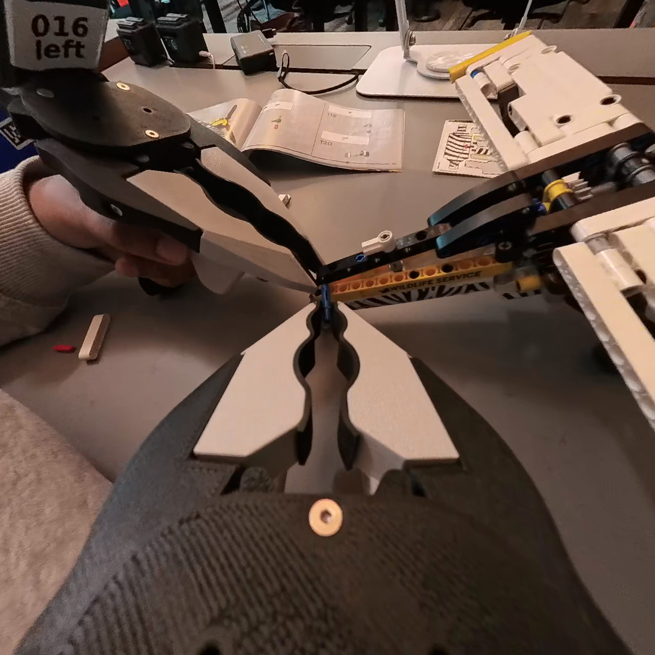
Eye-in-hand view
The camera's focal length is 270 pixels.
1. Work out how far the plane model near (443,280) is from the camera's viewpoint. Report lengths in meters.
0.139 m
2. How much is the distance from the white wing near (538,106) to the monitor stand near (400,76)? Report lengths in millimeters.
333 mm
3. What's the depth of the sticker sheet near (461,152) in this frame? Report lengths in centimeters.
28.3 cm
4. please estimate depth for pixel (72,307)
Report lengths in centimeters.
23.6 cm
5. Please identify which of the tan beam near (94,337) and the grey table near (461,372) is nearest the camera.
the grey table
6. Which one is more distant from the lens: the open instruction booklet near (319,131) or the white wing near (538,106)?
the open instruction booklet
